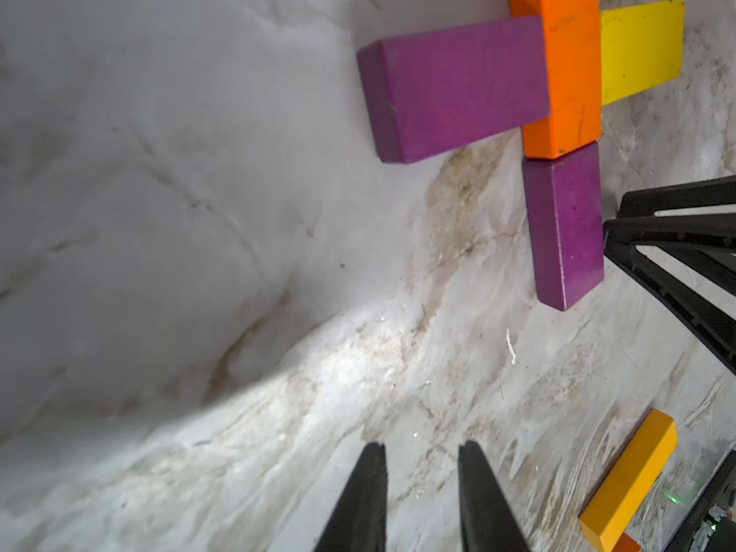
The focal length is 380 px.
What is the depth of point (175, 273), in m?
0.09
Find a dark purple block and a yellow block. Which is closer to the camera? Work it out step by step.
Dark purple block: at (456, 86), depth ≈ 10.3 cm
Yellow block: at (634, 473), depth ≈ 24.2 cm
Compare the depths: 10.3 < 24.2
Answer: dark purple block
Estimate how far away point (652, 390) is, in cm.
26.4
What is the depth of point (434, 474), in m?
0.15
